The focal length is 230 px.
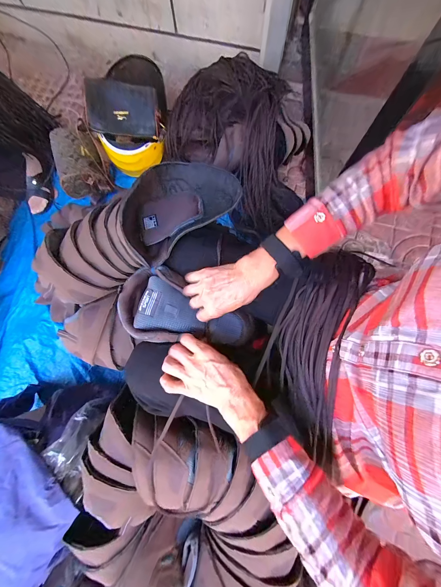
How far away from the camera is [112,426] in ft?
1.38

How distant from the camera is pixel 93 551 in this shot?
39.8cm

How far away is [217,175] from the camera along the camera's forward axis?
42.6cm

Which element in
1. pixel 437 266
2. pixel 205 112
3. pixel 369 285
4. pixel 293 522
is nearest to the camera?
pixel 437 266

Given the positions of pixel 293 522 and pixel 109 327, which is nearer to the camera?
pixel 293 522

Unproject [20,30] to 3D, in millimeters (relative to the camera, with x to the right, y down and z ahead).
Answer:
(-793, -1048, 917)

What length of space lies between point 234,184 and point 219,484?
0.50 metres

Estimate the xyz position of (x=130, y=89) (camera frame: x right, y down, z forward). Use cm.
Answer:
(-28.2, -64.0, 72.2)

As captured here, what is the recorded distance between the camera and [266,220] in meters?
0.78

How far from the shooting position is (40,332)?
0.79m

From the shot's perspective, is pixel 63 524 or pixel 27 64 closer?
pixel 63 524

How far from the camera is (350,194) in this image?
265 millimetres

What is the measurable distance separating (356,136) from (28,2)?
1.37m

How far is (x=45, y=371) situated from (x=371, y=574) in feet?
3.06

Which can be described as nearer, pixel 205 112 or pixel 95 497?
pixel 95 497

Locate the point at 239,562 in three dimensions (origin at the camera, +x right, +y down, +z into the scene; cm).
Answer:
(3.0, 42.7, 36.5)

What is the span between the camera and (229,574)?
1.194ft

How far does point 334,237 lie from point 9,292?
104.7 cm

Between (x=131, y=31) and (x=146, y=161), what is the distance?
620mm

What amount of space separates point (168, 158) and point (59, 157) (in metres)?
0.36

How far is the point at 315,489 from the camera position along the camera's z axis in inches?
9.62

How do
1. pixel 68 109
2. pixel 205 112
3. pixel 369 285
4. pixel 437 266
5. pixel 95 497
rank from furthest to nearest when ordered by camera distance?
pixel 68 109 > pixel 205 112 > pixel 95 497 > pixel 369 285 > pixel 437 266

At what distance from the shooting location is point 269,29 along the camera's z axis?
0.85m
